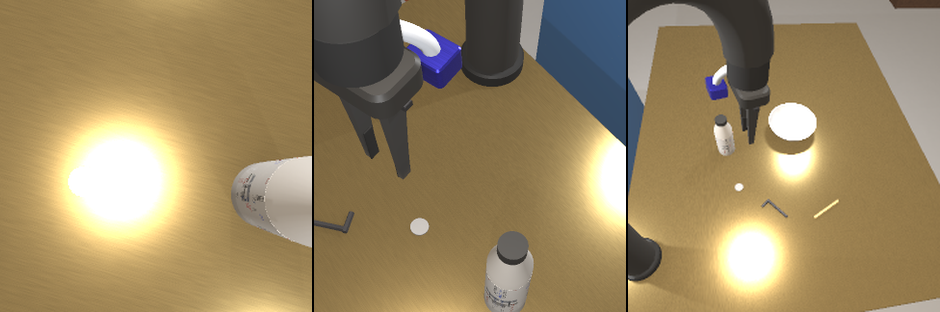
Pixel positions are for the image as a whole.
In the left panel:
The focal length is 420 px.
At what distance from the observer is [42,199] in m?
0.307

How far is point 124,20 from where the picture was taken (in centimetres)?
31.7

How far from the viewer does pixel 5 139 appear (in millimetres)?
308

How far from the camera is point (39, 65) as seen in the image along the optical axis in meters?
0.312

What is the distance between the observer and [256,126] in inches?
12.54

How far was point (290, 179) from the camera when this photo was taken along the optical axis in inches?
8.43

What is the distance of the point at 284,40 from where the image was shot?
32.3cm

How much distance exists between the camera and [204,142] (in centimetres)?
31.6

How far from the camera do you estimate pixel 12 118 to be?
1.013ft
